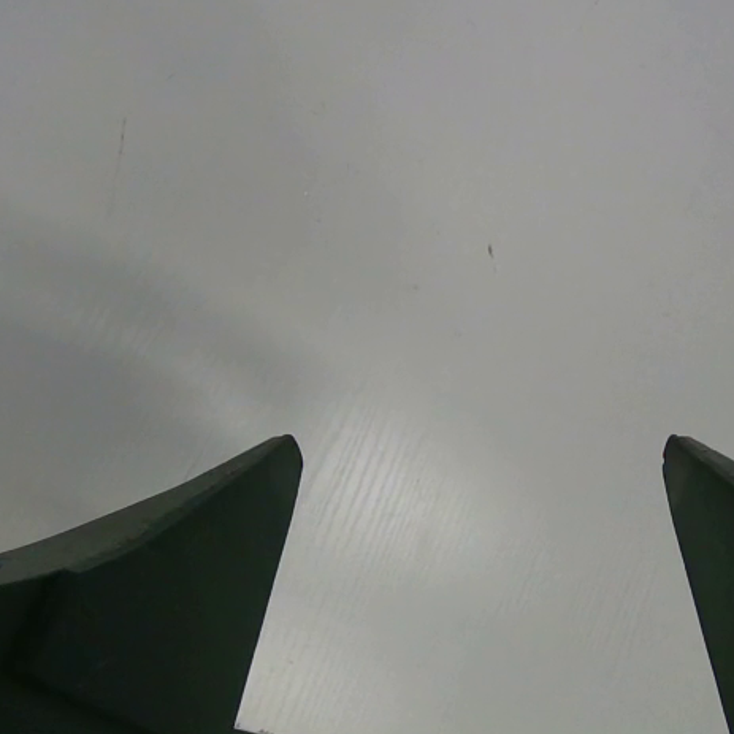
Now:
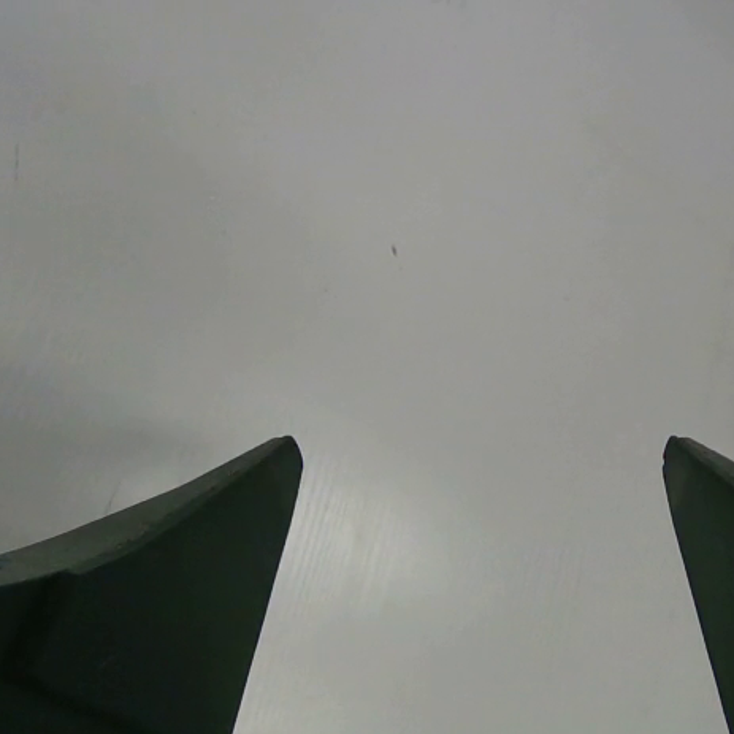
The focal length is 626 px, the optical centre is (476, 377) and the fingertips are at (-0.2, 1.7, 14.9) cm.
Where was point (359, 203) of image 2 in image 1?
[458, 198]
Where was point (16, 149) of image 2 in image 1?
[123, 123]
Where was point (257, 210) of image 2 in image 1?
[355, 198]
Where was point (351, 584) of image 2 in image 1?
[409, 572]
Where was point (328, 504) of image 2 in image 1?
[395, 489]
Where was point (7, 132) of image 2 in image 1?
[116, 105]
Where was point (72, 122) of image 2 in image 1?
[179, 97]
